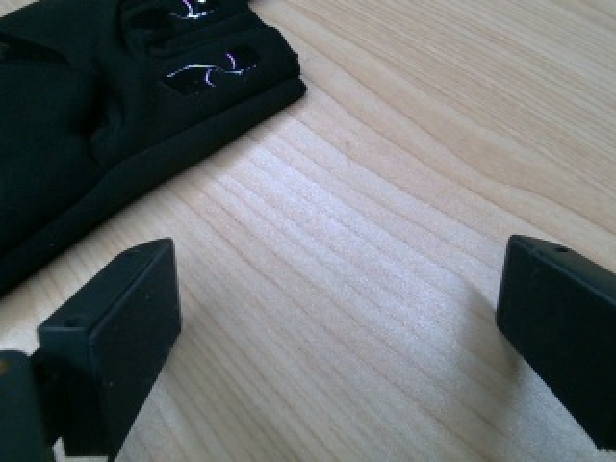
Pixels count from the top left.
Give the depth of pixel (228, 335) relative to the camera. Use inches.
4.0 inches

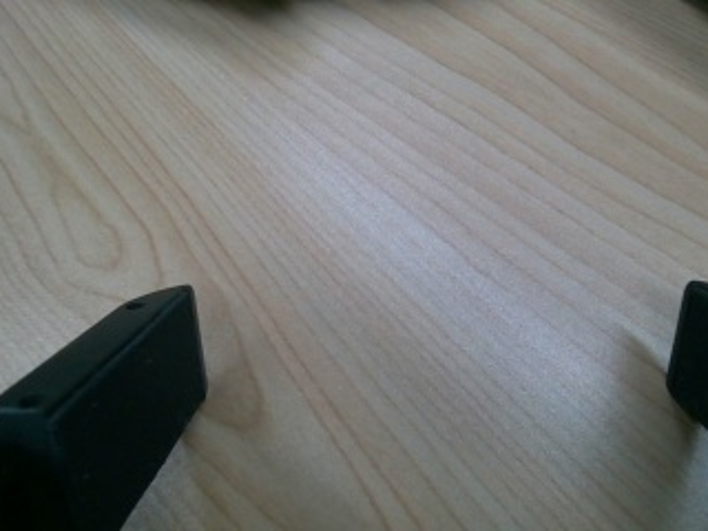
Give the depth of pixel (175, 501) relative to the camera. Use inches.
3.5 inches

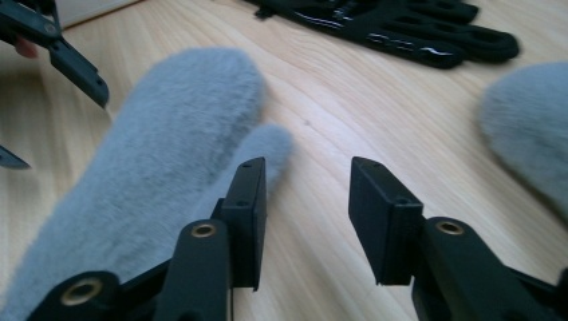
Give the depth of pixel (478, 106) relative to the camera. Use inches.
6.9 inches

